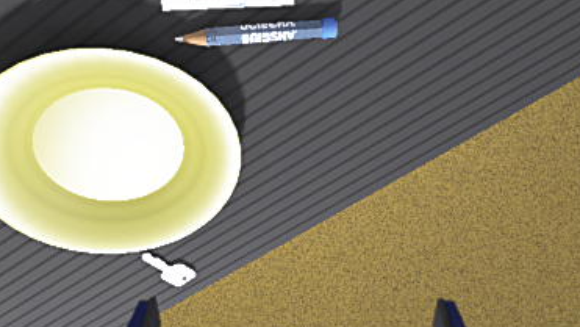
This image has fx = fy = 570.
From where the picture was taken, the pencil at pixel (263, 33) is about 30.2 cm away.
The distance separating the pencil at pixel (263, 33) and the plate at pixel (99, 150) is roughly 12.3 cm.
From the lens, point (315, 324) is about 209.6 cm away.
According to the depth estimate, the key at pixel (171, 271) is 42.4 cm from the camera.
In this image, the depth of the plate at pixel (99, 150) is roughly 34.1 cm.
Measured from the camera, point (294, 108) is 35.0 cm away.
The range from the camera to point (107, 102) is 32.0 cm.
